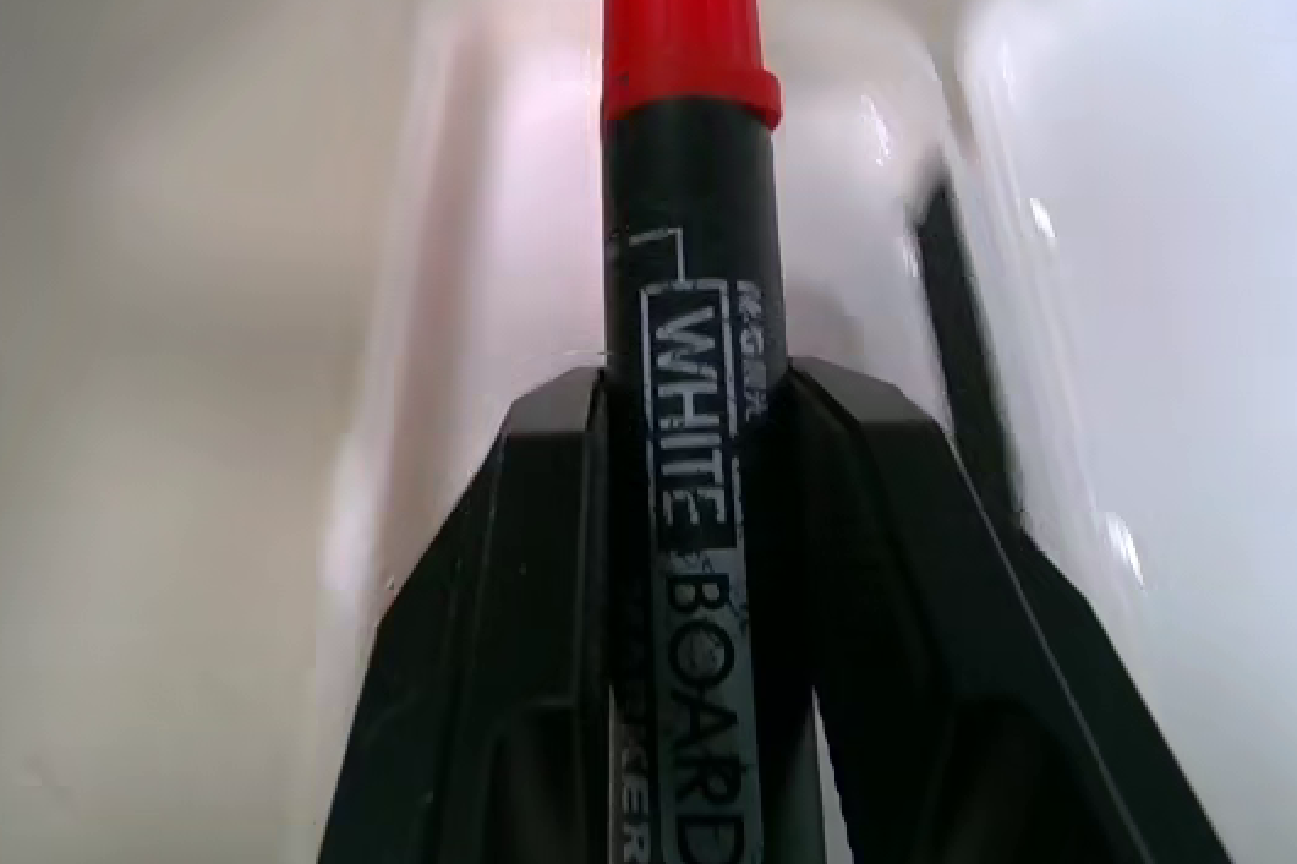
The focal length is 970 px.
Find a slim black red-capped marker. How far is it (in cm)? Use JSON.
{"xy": [713, 718], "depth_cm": 7.8}
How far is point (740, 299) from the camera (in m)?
0.088
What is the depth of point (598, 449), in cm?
7.8
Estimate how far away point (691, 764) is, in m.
0.078
